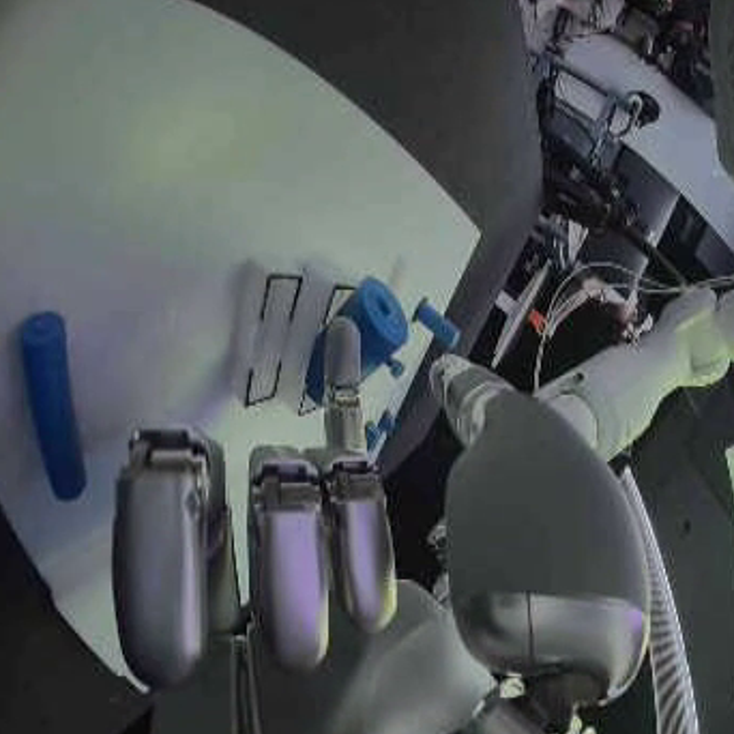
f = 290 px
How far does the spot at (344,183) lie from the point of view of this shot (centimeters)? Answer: 13.1 cm.
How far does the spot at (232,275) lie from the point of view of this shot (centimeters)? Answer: 11.0 cm.
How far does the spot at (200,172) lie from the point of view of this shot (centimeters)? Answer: 8.0 cm.
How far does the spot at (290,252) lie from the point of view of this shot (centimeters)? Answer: 12.8 cm.
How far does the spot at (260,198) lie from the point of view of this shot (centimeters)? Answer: 10.3 cm.
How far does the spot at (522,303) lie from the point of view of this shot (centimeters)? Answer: 142.6 cm.
